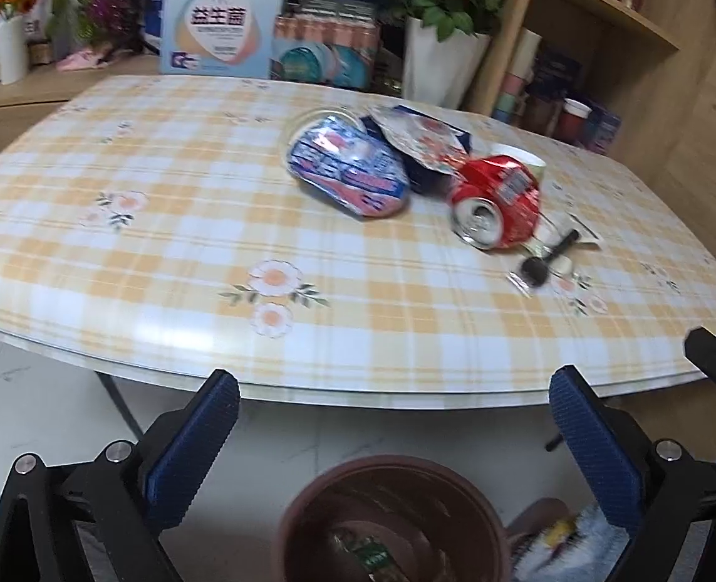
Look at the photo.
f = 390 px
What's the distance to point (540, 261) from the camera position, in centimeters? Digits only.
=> 33.2
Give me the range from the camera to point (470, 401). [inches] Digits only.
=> 10.2
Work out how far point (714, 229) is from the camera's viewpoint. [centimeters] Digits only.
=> 57.3
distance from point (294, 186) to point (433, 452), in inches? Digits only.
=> 22.9
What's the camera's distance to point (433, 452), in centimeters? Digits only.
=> 71.0
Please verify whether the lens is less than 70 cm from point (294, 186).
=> yes
